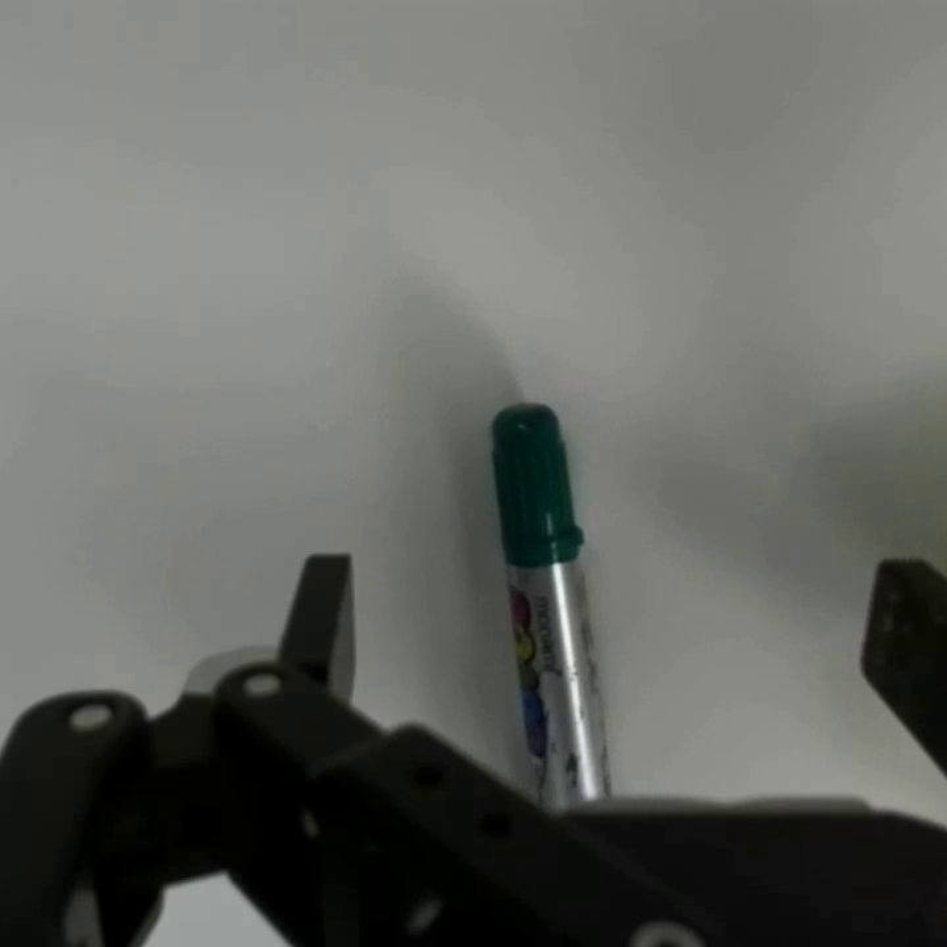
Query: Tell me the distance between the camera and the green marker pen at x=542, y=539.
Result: 20.8 cm
